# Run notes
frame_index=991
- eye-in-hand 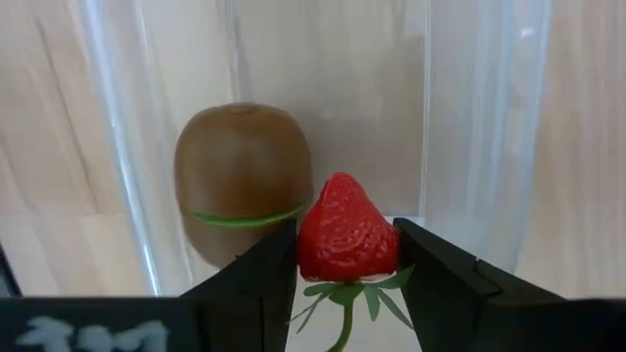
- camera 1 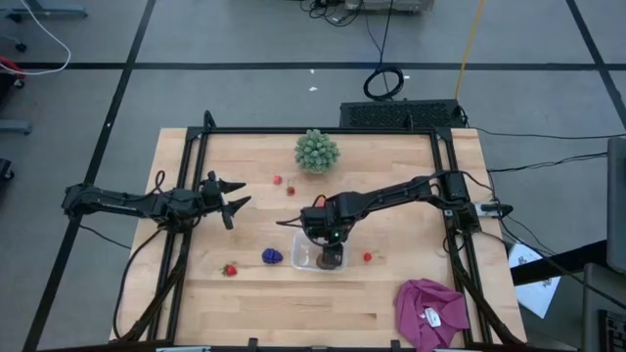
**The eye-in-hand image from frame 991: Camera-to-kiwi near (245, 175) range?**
I'd estimate 4.1 inches.

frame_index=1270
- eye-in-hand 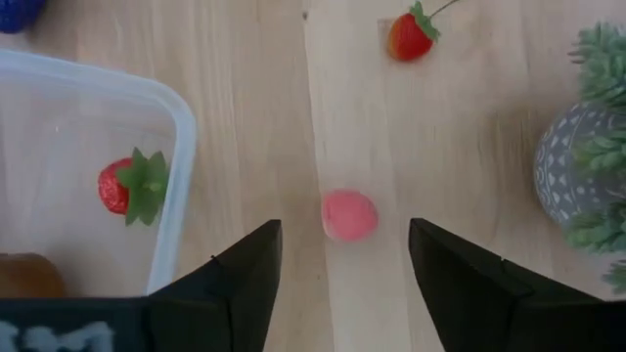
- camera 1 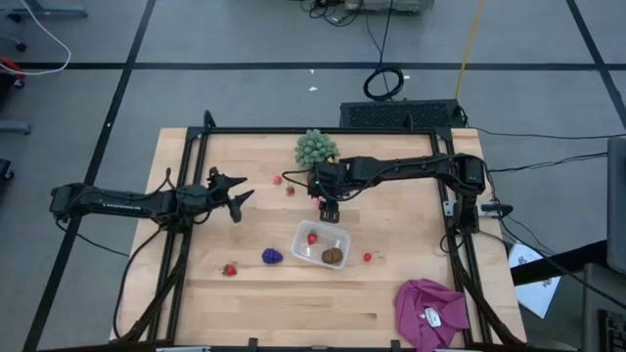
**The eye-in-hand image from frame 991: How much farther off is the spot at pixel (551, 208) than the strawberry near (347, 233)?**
Close to 1.2 inches.

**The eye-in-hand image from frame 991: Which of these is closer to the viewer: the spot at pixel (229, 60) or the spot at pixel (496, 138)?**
The spot at pixel (496, 138) is nearer.

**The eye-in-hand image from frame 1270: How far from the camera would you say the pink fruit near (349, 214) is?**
6.6 inches from the camera.

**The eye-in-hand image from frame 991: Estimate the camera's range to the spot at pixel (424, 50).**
4.7 inches, roughly.

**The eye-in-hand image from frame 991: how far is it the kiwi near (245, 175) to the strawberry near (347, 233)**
1.5 inches

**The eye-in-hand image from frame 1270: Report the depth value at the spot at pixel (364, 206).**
It's 6.8 inches away.

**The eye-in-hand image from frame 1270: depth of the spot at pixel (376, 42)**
It's about 7.9 inches away.

